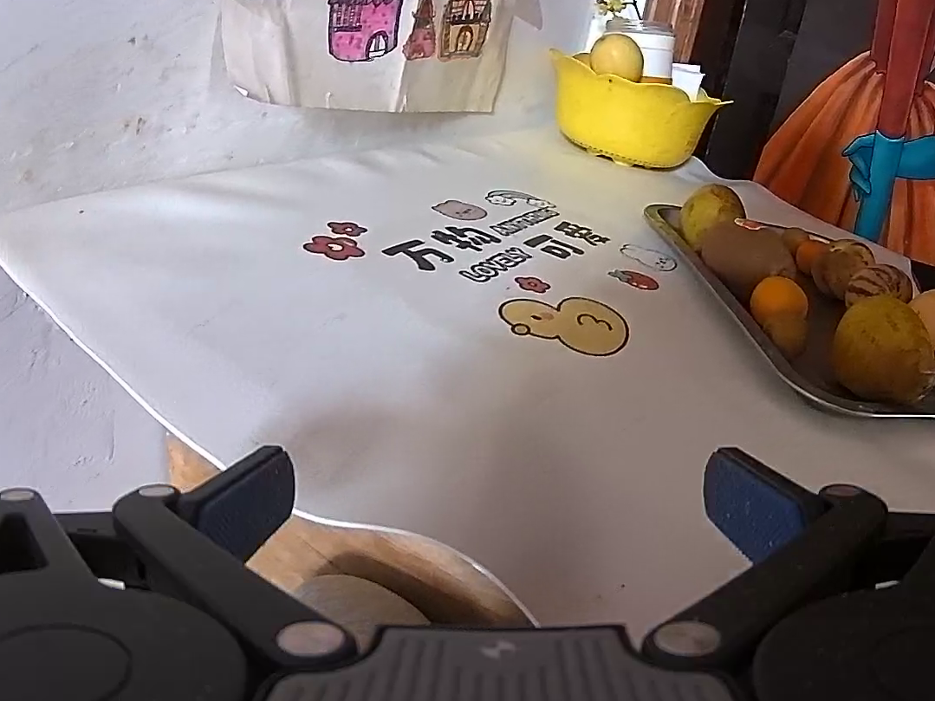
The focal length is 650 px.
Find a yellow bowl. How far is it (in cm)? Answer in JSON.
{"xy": [634, 124], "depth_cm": 65.3}
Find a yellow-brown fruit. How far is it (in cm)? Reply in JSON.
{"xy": [880, 354], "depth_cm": 27.0}
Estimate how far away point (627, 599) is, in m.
0.160
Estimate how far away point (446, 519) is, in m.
0.175
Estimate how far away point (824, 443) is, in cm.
25.3
